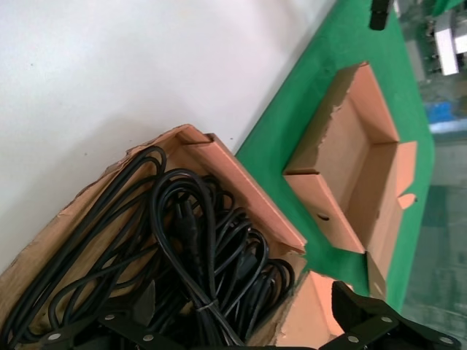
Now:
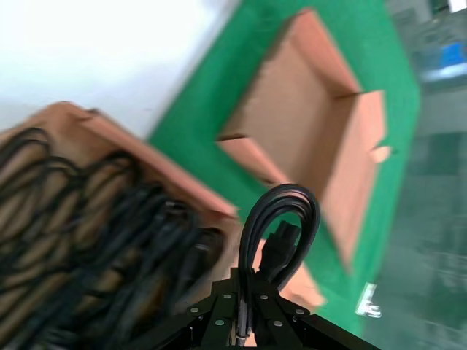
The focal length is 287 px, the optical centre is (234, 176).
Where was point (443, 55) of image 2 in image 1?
[435, 112]
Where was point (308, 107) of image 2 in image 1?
[352, 150]
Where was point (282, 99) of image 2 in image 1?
[333, 141]
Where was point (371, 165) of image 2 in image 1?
[398, 211]
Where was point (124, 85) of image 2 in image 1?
[215, 114]
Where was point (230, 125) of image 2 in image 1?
[300, 161]
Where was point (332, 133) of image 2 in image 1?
[373, 176]
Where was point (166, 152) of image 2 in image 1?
hidden
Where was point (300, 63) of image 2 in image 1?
[349, 109]
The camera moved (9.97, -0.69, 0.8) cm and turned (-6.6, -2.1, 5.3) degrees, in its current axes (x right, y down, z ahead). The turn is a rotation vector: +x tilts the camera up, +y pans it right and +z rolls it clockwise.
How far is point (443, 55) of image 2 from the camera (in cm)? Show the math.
Match in image 1: (435, 112)
Lens distortion: small
Without the rotation = (435, 112) rotated by (6.6, 2.1, -5.3) degrees = (450, 54)
Shift in x = 450 - 443 = 7 px, too small to triangulate
Depth ≈ 371.5 cm
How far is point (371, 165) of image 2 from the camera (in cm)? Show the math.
Match in image 1: (398, 211)
Lens distortion: small
Without the rotation = (398, 211) rotated by (6.6, 2.1, -5.3) degrees = (413, 162)
Shift in x = 413 - 371 = 42 px
Pixels from centre = 413 - 234 = 179 px
Depth = (focal length * move right - pixels from centre * move ahead) / shift = (287 * 9.97 - 179 * 0.8) / 42 = (2861.39 - 143.2) / 42 = 2718.19 / 42 = 64.7 cm
